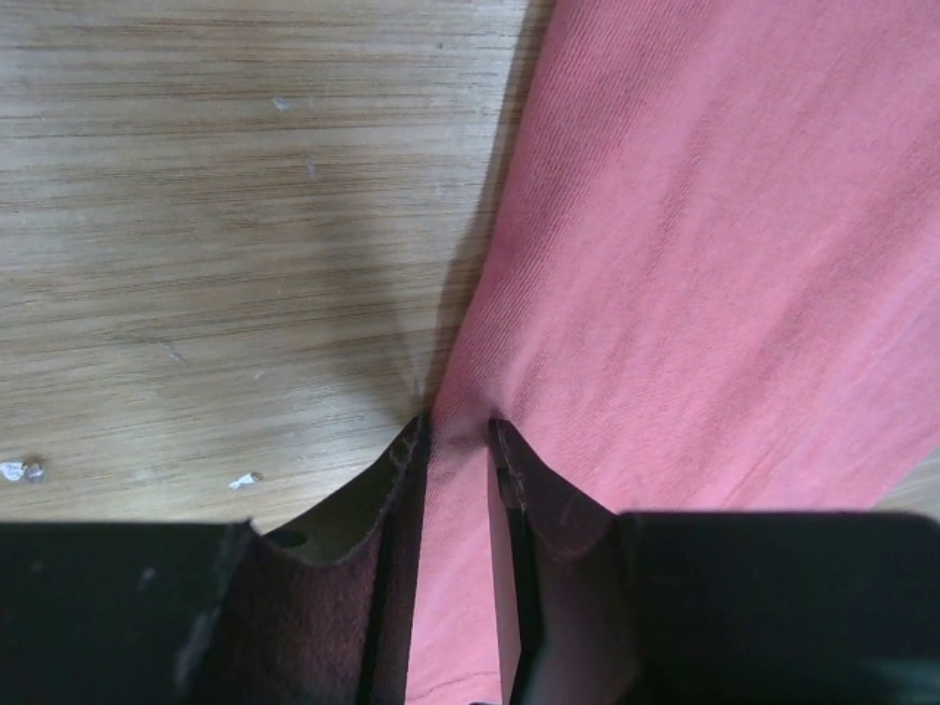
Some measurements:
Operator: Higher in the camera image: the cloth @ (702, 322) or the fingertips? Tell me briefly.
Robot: In the camera image, the cloth @ (702, 322) appears higher than the fingertips.
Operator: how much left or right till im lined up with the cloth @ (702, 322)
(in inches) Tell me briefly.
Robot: Just about 2.6 in right.
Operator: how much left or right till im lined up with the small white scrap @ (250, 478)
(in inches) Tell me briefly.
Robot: Just about 2.0 in left.
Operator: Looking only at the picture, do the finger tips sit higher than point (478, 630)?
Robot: Yes.
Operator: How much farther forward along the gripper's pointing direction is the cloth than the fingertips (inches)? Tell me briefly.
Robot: 0.9 in or so.
